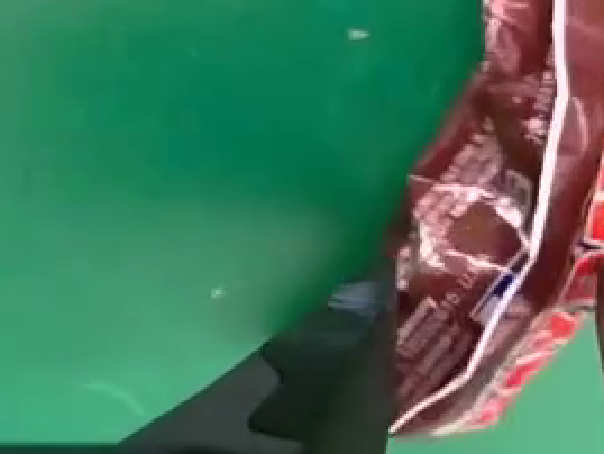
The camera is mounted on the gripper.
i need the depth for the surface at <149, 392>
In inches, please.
About 5.3 inches.

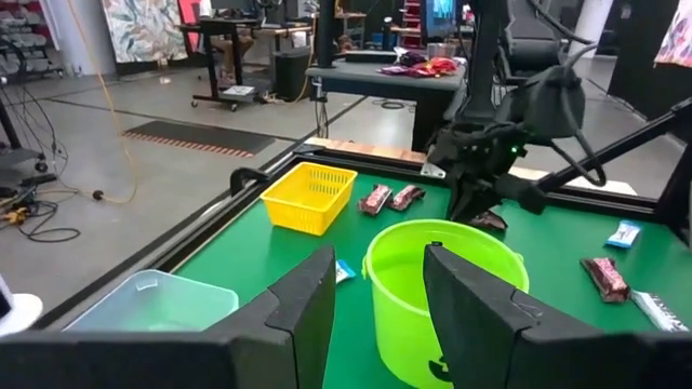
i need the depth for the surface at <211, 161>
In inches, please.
About 113.9 inches.

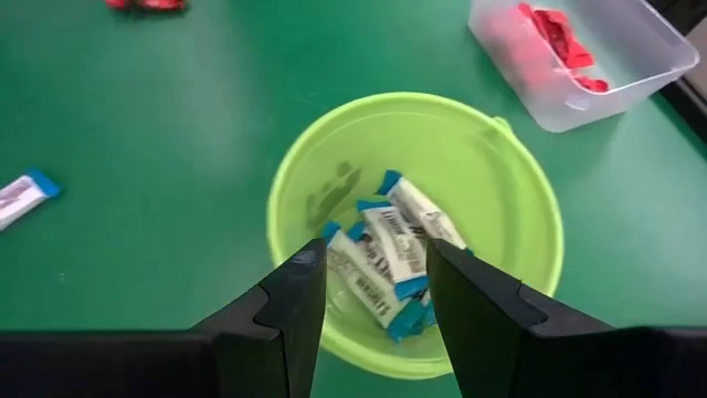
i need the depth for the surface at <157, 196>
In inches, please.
About 11.7 inches.

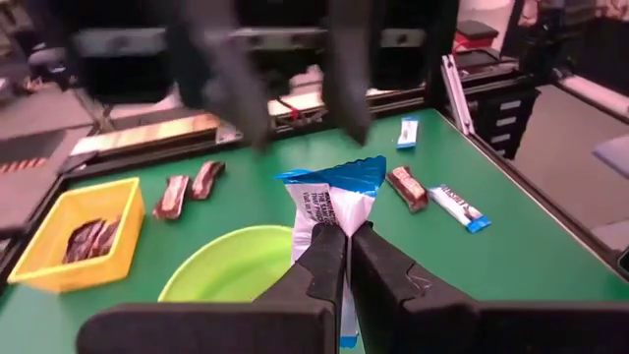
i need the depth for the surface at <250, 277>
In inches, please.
About 12.6 inches.

